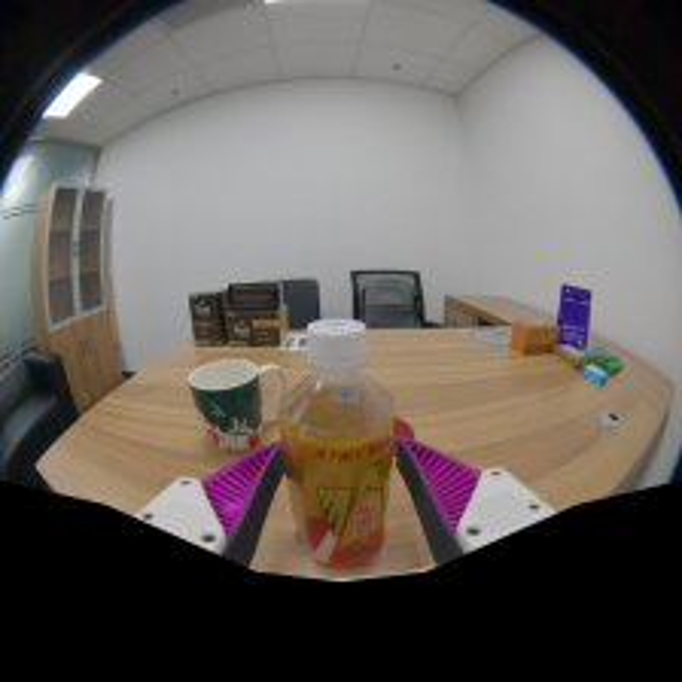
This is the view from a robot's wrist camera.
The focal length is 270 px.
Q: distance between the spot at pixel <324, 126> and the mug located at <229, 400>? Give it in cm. 208.5
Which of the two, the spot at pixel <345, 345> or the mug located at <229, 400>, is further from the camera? mug located at <229, 400>
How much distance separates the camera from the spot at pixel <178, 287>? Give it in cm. 177.8
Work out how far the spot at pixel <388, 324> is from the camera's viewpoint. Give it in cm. 143.5
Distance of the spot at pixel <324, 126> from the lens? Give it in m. 1.508
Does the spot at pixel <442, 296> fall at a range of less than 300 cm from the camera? yes
